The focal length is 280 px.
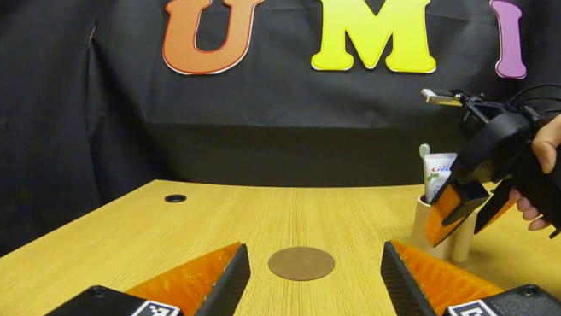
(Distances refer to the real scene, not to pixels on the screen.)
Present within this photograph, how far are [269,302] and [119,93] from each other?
69.2 cm

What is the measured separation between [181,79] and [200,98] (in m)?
0.083

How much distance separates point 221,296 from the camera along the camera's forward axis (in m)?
0.106

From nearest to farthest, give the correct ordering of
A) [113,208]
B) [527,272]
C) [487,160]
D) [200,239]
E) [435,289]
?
[435,289] < [487,160] < [527,272] < [200,239] < [113,208]

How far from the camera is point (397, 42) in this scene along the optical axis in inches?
24.30

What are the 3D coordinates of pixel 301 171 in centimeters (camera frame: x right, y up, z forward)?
(5.4, -3.9, 70.3)

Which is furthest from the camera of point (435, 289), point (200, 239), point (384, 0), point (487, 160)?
point (384, 0)

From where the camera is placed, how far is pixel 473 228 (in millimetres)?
277

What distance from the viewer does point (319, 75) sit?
0.648 meters

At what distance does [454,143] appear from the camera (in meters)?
0.654

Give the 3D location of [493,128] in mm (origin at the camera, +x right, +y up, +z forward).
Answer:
(178, 25, 179)

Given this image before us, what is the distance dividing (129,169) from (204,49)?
1.416 ft

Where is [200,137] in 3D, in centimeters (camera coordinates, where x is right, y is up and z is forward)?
(-21.0, 5.8, 68.7)

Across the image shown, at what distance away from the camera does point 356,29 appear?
2.044 feet

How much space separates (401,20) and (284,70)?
368 millimetres

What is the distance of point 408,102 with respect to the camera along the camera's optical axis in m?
0.637

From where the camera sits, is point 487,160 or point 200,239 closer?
point 487,160

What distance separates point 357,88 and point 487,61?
1.387 feet

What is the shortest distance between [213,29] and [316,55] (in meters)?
0.292

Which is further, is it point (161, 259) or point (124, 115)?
point (124, 115)

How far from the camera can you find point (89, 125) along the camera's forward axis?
62.8 centimetres

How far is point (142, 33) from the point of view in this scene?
63.0 cm

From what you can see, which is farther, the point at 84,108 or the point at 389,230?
the point at 84,108
